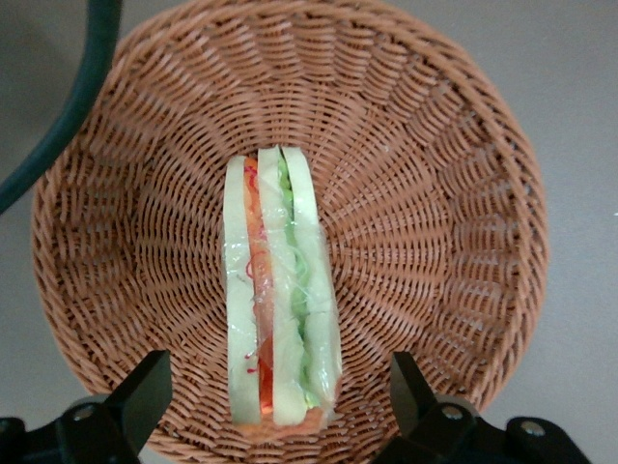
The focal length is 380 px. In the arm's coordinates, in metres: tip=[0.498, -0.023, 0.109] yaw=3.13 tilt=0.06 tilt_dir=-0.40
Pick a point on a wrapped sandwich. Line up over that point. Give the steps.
Wrapped sandwich: at (278, 309)
Where the gripper would land: (285, 351)
Gap right in the image ≈ -0.004 m
Gap up in the image ≈ 0.016 m
Image right, in the arm's axes = (cos(yaw), sin(yaw)) = (cos(3.13), sin(3.13)) = (-1.000, 0.012)
Image up, in the arm's axes = (-sin(yaw), cos(yaw)) = (-0.012, -1.000)
Move = gap right × image right + gap up × image up = -0.004 × (-1.000, 0.012) + 0.016 × (-0.012, -1.000) = (0.004, -0.016) m
Goal = tip + move = (0.498, -0.023) + (0.004, -0.016) = (0.502, -0.039) m
Length of the move = √(0.004² + (-0.016)²) = 0.016 m
Lined up before the move (within 0.02 m)? 0.016 < 0.02, so yes
